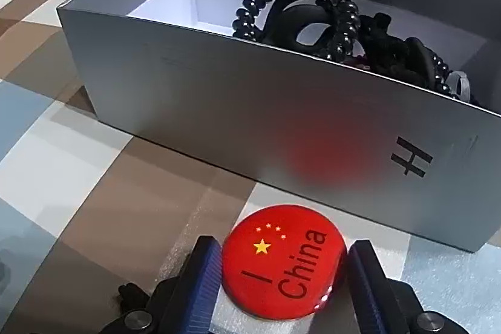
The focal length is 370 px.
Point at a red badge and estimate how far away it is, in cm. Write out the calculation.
Pixel: (281, 257)
Edge pixels: (224, 242), (334, 279)
Apparent span = √((334 - 224)² + (279 - 242)²) = 116 px
Physical span ≈ 3.9 cm
Distance from the camera = focal length × physical span / apparent span = 370 × 3.9 / 116 = 12.4 cm
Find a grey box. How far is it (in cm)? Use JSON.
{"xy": [412, 159], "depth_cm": 10.6}
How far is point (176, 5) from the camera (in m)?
0.19
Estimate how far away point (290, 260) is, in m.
0.12
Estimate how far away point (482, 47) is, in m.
0.16
